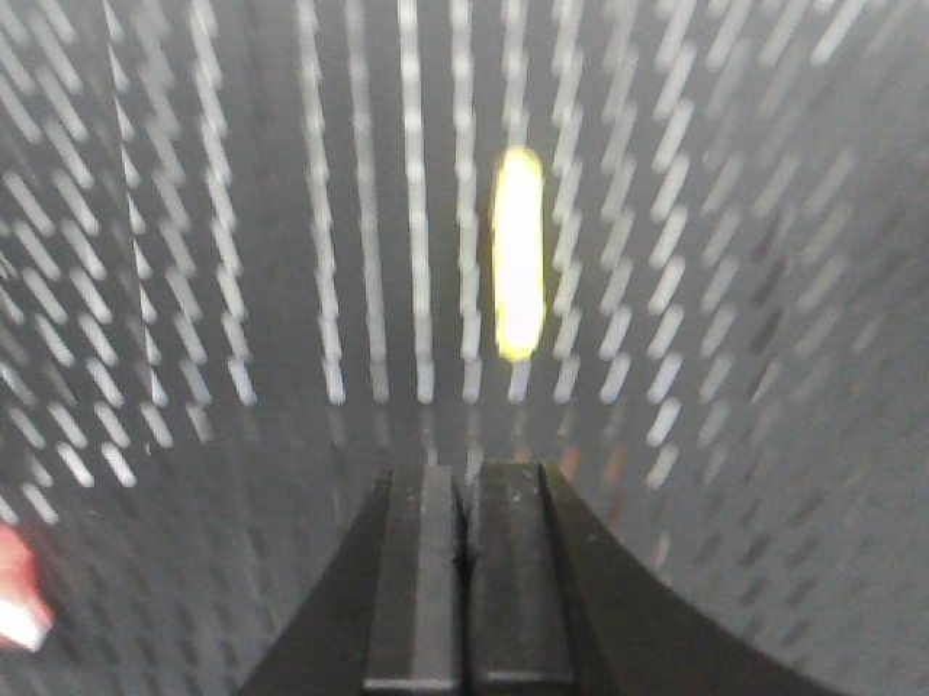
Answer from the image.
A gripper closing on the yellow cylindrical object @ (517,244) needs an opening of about 1.5 cm.
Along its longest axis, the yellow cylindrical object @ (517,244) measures 7.0 cm.
